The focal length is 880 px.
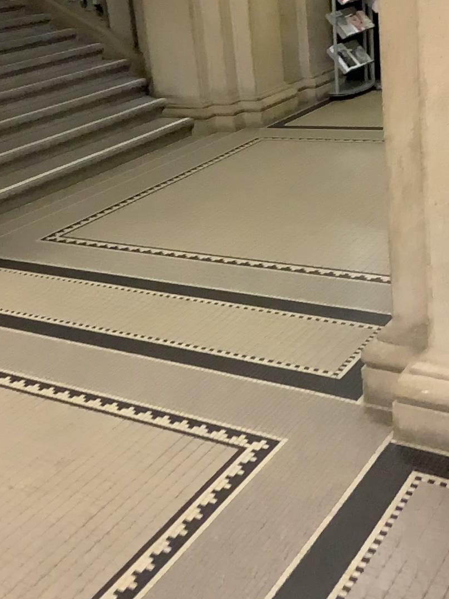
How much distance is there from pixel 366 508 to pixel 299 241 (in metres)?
2.25

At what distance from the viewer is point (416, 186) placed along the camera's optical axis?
278 cm

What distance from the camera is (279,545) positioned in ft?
8.23

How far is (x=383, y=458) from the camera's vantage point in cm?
288

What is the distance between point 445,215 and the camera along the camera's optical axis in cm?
268

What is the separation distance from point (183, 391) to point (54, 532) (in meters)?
0.89

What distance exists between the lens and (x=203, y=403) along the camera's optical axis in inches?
130

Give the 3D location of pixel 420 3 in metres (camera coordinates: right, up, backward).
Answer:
(0.57, 0.86, -2.52)

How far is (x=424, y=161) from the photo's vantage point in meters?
2.67

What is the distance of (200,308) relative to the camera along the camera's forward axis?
164 inches

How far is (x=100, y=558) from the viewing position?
8.29 feet

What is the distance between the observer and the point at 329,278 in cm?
426

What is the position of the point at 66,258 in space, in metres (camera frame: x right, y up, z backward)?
(-0.89, 0.23, -4.97)

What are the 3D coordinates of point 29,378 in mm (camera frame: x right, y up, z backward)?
(-795, -320, -3618)
